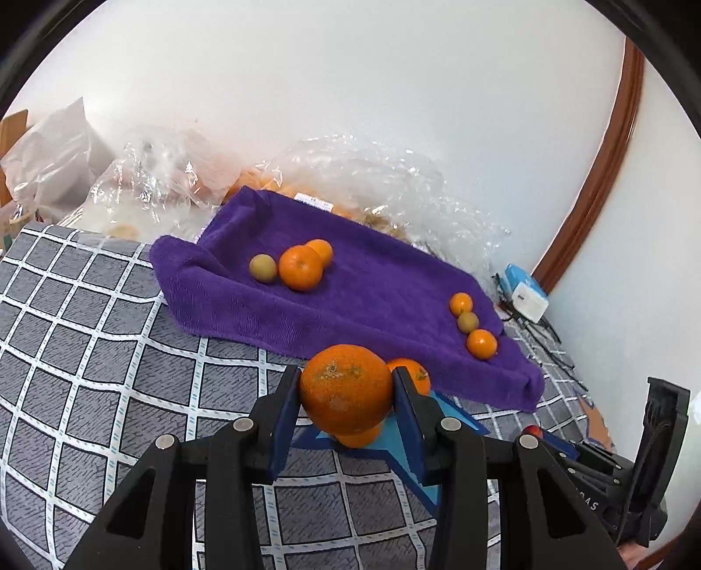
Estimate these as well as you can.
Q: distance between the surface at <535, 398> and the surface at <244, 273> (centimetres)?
33.6 cm
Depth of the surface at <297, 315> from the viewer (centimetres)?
17.4 cm
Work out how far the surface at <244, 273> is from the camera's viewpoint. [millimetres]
227 mm
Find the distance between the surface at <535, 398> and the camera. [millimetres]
240 mm
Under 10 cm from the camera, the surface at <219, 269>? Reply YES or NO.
NO
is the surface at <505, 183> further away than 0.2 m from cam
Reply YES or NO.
YES
